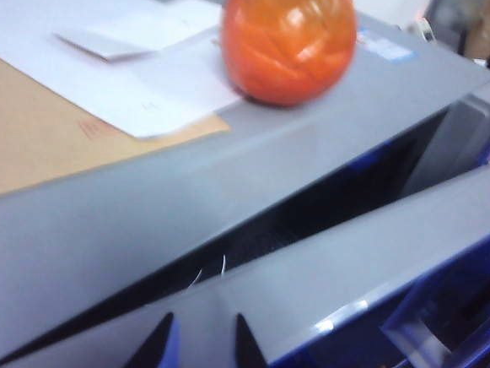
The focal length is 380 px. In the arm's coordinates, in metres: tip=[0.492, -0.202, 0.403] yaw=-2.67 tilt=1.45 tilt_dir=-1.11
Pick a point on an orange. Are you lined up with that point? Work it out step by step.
Orange: pixel (290, 32)
Spot straight below the gripper: (202, 348)
Offset right in the image ≈ 0.026 m
Offset up in the image ≈ 0.130 m
Image right, in the arm's axes = (cos(yaw), sin(yaw)) = (cos(-2.67), sin(-2.67)) = (-0.891, -0.454)
Image up, in the arm's axes = (-sin(yaw), cos(yaw)) = (0.454, -0.891)
Move = offset right · image right + offset up · image up = 0.026 · (-0.891, -0.454) + 0.130 · (0.454, -0.891) = (0.036, -0.128) m
Goal = tip + move = (0.492, -0.202) + (0.036, -0.128) = (0.528, -0.330) m
Distance to move = √(0.036² + (-0.128)²) = 0.133 m
Lined up (within 0.02 m)? 0.133 ≥ 0.02, so no
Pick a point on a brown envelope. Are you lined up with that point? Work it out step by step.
Brown envelope: pixel (34, 124)
Spot straight below the gripper: (202, 348)
Offset right in the image ≈ -0.085 m
Offset up in the image ≈ 0.095 m
Image right, in the arm's axes = (cos(yaw), sin(yaw)) = (cos(-2.67), sin(-2.67)) = (-0.891, -0.454)
Image up, in the arm's axes = (-sin(yaw), cos(yaw)) = (0.454, -0.891)
Move = offset right · image right + offset up · image up = -0.085 · (-0.891, -0.454) + 0.095 · (0.454, -0.891) = (0.119, -0.046) m
Goal = tip + move = (0.492, -0.202) + (0.119, -0.046) = (0.611, -0.248) m
Distance to move = √(0.119² + (-0.046)²) = 0.128 m
Lined up (within 0.02 m)? 0.128 ≥ 0.02, so no
